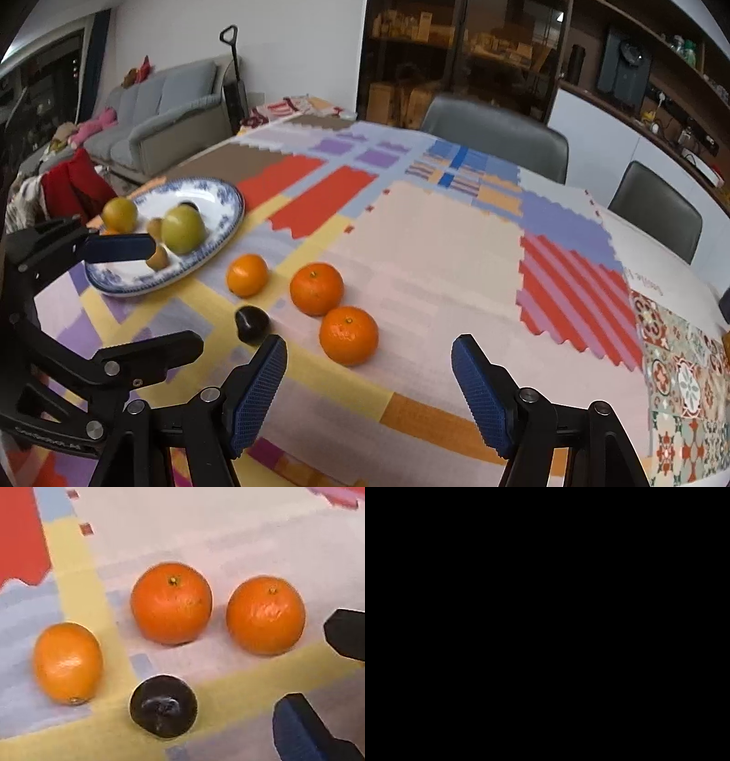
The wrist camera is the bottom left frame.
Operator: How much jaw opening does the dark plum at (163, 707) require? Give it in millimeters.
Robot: 28 mm
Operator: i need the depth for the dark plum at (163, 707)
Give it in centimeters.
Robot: 16.2 cm
